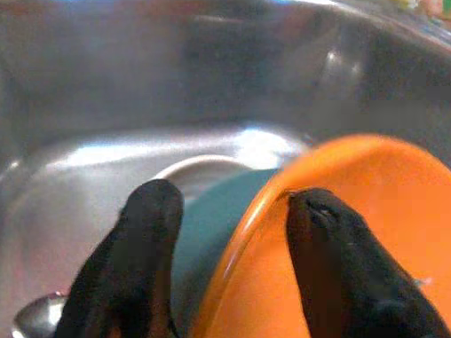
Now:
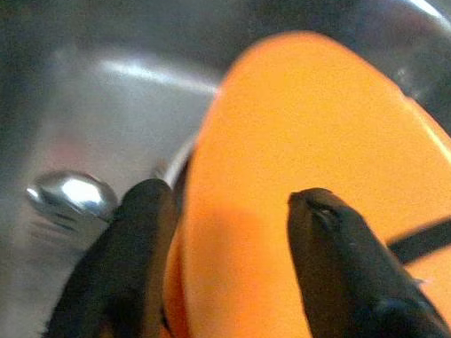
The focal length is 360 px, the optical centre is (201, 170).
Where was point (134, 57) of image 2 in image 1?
[81, 145]
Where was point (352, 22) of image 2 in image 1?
[267, 40]
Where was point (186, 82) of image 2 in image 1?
[140, 149]
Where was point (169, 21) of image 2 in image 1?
[102, 102]
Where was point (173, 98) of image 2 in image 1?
[131, 168]
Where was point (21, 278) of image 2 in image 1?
out of view
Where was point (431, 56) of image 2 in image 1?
[351, 40]
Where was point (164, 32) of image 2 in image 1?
[102, 113]
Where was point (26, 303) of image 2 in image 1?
out of view
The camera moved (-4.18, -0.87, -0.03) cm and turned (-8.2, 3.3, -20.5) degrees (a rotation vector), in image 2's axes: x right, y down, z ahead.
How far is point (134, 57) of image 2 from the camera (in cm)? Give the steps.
In image 1: (81, 145)
Lens distortion: small
Without the rotation = (81, 145) rotated by (8.2, -3.3, 20.5) degrees = (81, 46)
Shift in x = 81 - 134 = -53 px
Pixels from centre = 81 - 201 = -120 px
Depth = (focal length * move right - pixels from centre * move ahead) / shift = (360 * (-4.18) - (-120) * (-0.03)) / (-53) = (-1504.8 - 3.6) / (-53) = -1508.4 / (-53) = 28.5 cm
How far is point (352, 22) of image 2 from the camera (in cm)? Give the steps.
In image 1: (267, 40)
Lens distortion: small
Without the rotation = (267, 40) rotated by (8.2, -3.3, 20.5) degrees = (302, 11)
Shift in x = 302 - 352 = -50 px
Pixels from centre = 302 - 201 = 101 px
Depth = (focal length * move right - pixels from centre * move ahead) / shift = (360 * (-4.18) - 101 * (-0.03)) / (-50) = (-1504.8 - (-3.03)) / (-50) = -1501.77 / (-50) = 30.0 cm
